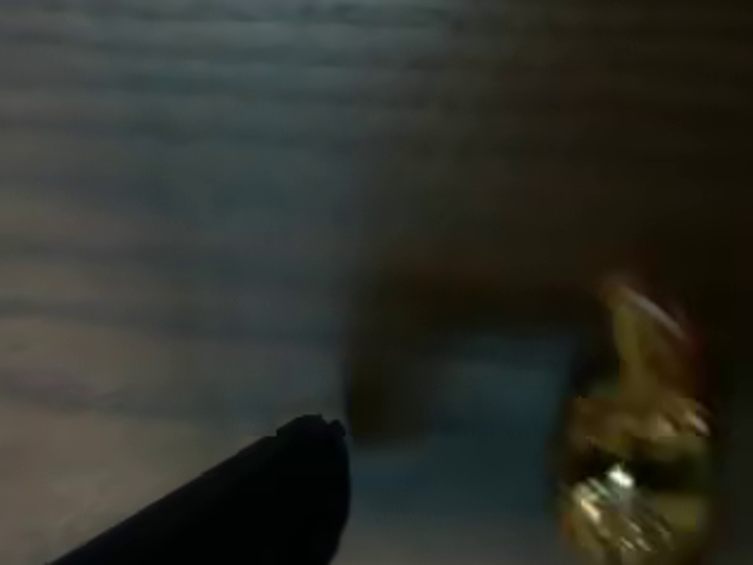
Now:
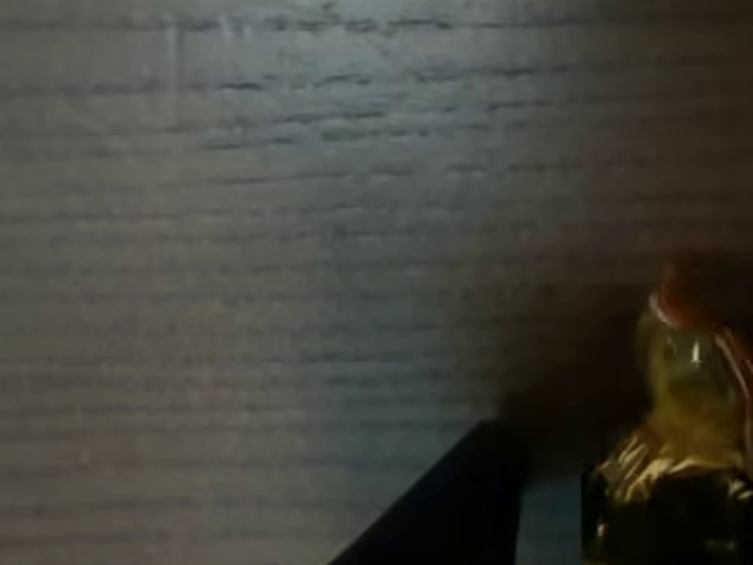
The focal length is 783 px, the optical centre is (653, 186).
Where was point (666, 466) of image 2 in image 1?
moved
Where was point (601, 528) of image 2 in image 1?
moved
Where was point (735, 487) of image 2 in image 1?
moved
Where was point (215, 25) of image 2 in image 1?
out of view
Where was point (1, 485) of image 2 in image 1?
out of view
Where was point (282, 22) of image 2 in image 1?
out of view
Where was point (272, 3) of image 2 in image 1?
out of view
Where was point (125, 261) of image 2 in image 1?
out of view
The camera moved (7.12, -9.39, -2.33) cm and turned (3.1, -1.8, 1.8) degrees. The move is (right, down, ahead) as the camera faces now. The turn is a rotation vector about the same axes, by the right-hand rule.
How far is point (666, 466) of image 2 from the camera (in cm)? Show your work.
Match in image 1: it moved, so can't triangulate
Depth ≈ 8.3 cm
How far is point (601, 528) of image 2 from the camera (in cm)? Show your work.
Match in image 1: it moved, so can't triangulate
Depth ≈ 8.5 cm
